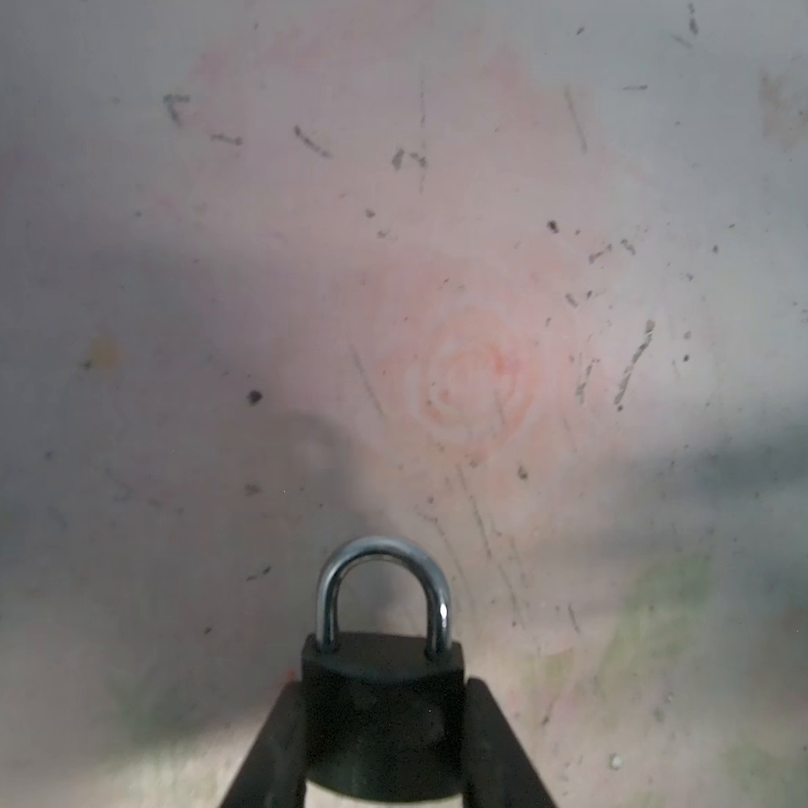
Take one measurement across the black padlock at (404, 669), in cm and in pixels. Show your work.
Real size ≈ 3.1 cm
Edge pixels: (302, 669), (463, 669)
Size in pixels = 463 − 302 = 161 px
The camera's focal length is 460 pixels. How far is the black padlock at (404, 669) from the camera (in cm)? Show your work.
Distance from the camera = focal length × real size ÷ size in pixels = 460 × 3.1 ÷ 161 = 8.9 cm
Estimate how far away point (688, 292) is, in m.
0.145
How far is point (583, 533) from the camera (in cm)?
13.4
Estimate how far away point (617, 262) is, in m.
0.138
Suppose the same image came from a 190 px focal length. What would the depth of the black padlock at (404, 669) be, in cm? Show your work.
Distance from the camera = focal length × real size ÷ size in pixels = 190 × 3.1 ÷ 161 = 3.7 cm
